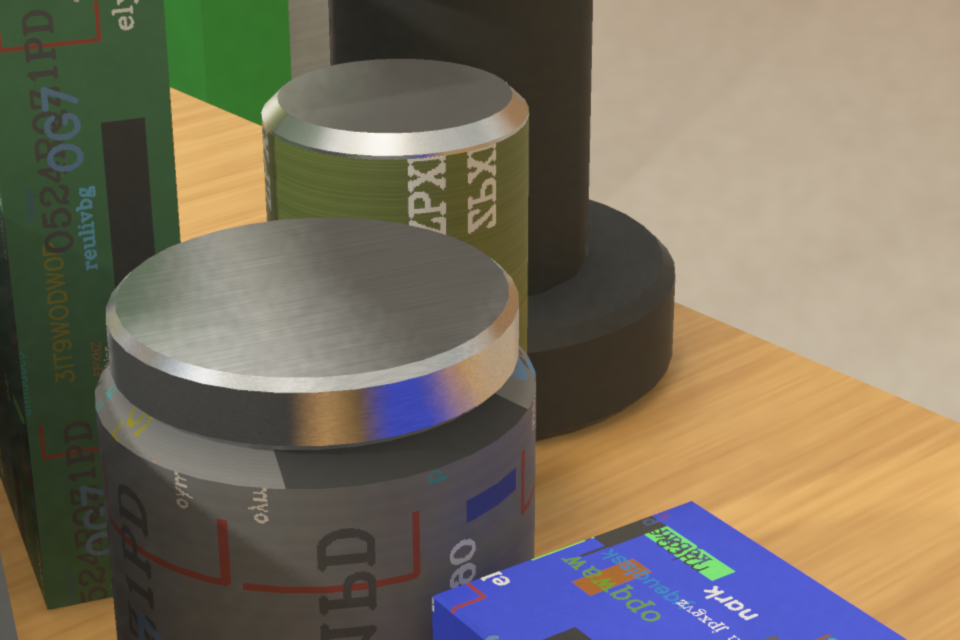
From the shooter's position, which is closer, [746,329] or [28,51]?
[28,51]

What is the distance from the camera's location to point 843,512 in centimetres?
54.9

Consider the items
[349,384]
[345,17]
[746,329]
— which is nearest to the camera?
[349,384]

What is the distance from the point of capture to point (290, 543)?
0.371 m

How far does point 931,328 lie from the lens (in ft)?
7.795

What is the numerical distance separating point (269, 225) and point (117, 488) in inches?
2.79

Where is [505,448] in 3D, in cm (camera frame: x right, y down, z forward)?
(0.5, 2.5, 38.7)

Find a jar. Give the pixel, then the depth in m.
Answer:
(312, 432), 0.365 m

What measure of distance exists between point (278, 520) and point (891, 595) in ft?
0.669

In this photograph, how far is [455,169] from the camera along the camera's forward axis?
47.1 centimetres

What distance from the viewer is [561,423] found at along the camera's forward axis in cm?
58.3

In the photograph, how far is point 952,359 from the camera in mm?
2299

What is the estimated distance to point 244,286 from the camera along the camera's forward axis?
400mm

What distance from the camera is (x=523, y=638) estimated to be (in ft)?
1.186

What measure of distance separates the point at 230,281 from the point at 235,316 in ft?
0.056

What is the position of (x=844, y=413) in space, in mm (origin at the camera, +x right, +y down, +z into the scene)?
(110, 28, 602)

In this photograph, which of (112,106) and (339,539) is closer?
(339,539)

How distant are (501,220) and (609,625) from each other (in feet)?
0.478
